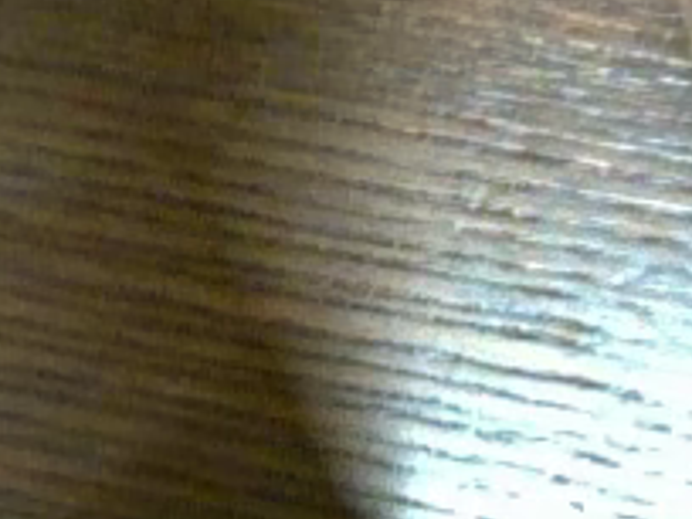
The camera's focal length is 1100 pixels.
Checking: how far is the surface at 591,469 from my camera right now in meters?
0.096 m.
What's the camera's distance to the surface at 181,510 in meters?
0.095 m.
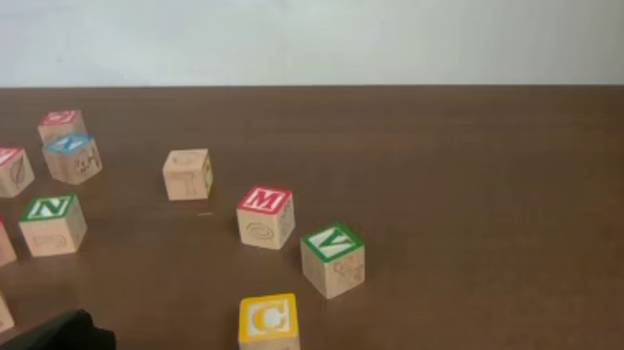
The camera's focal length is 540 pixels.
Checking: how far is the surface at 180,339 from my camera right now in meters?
0.324 m.
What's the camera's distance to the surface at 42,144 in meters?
0.540 m.
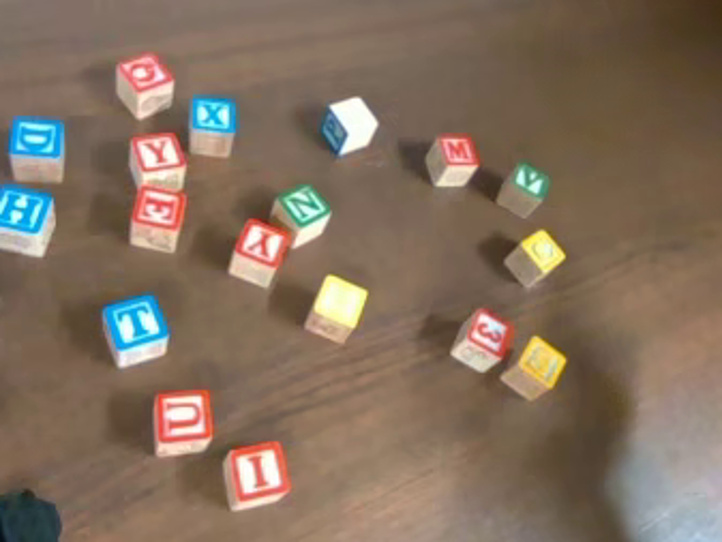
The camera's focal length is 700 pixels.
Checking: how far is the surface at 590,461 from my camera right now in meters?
0.510 m.
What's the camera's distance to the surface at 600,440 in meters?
0.522 m.
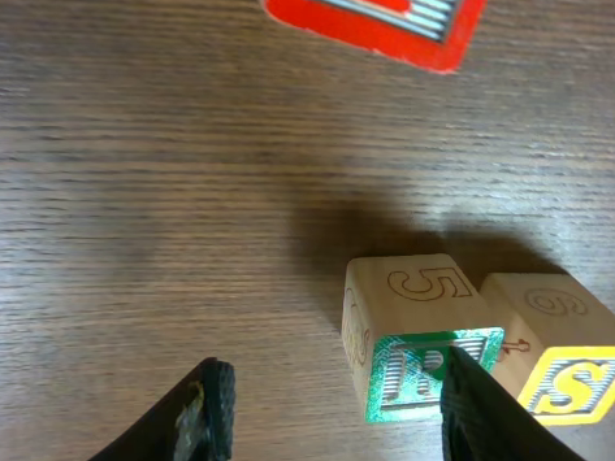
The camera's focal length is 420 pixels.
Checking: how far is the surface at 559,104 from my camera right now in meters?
0.099 m.
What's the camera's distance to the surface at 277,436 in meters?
0.151 m.
